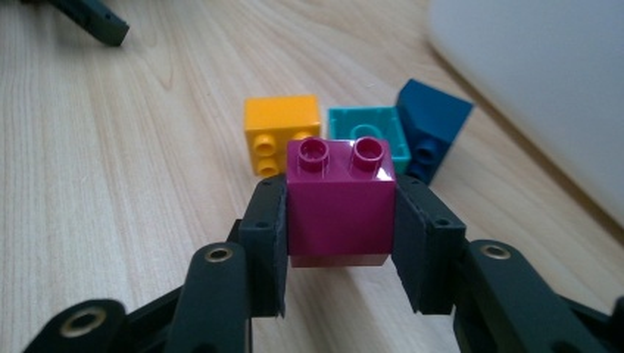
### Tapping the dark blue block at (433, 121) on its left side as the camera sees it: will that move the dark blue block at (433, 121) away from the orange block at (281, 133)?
yes

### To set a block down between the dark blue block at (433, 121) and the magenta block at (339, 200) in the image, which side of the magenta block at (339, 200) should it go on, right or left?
right

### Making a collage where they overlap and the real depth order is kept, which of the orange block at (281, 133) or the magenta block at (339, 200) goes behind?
the orange block

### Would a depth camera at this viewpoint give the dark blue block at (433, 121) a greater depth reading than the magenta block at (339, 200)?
yes

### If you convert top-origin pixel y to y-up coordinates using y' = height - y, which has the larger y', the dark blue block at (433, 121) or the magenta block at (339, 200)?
the dark blue block

